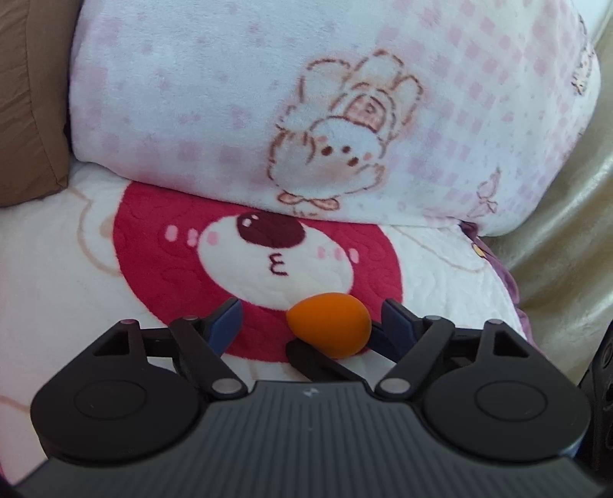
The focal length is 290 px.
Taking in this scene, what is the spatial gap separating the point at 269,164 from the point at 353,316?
11.3 cm

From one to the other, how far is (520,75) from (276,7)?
0.751 ft

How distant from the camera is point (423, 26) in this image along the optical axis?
0.462ft

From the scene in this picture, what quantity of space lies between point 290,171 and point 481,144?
0.192 meters

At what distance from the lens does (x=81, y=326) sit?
116 mm

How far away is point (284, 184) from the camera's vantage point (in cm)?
20.8

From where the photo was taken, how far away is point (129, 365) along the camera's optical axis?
0.060m

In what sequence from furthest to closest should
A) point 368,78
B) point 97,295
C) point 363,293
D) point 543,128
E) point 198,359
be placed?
point 543,128, point 363,293, point 368,78, point 97,295, point 198,359

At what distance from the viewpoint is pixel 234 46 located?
0.125m

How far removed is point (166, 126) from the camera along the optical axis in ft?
0.478

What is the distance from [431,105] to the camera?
19.0cm

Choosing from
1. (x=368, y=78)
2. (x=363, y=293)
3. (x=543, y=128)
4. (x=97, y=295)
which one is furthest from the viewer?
(x=543, y=128)

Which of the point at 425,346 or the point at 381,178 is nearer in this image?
the point at 425,346

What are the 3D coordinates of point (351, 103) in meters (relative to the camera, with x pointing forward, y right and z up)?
(0.171, 0.028, 0.086)

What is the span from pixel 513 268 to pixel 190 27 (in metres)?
0.727

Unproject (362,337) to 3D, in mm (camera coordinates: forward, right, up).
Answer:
(149, 29, -56)

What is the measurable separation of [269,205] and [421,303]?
0.502ft

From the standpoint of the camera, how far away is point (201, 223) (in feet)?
0.618

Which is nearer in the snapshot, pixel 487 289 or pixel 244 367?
pixel 244 367

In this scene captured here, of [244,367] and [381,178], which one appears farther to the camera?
[381,178]

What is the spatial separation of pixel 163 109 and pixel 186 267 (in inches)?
3.83

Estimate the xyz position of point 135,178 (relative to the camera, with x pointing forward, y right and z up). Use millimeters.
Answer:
(175, -124, 41)

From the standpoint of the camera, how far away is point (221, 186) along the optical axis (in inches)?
7.60
